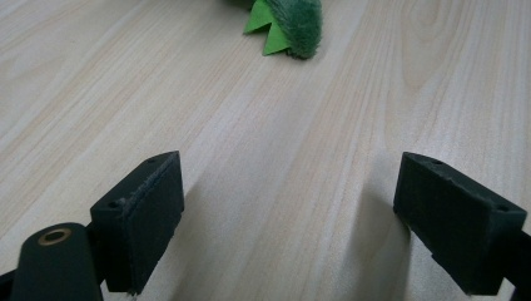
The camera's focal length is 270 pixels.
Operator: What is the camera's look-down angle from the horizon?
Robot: ~62 degrees
